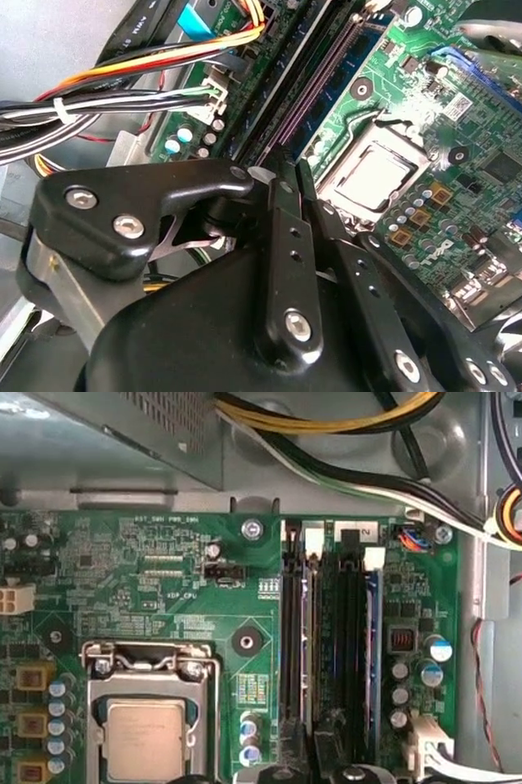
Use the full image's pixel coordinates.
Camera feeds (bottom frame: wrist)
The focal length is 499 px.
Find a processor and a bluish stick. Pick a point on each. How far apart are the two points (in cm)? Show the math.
Processor: pixel (146, 744), depth ≈ 18.7 cm
Bluish stick: pixel (372, 643), depth ≈ 17.1 cm
Gap in the image plane ≈ 9.3 cm
Depth gap = 18.7 − 17.1 = 1.6 cm
Total distance = √(gap in the image plane² + depth gap²) = √(9.3² + 1.6²) = 9.4 cm
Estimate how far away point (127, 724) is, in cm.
18.7
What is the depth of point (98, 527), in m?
0.193
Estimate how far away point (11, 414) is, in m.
0.066
